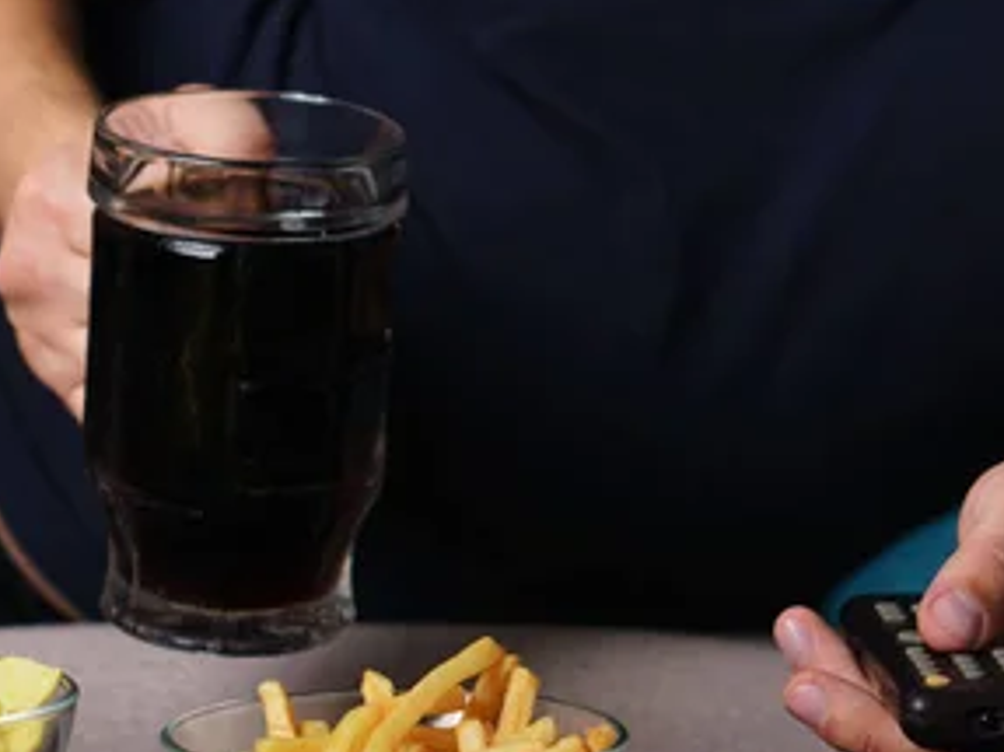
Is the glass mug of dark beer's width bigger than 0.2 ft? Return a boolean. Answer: true
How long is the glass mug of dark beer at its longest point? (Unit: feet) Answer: It's 0.6 ft long.
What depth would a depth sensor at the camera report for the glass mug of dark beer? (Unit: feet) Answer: 4.3 ft or so.
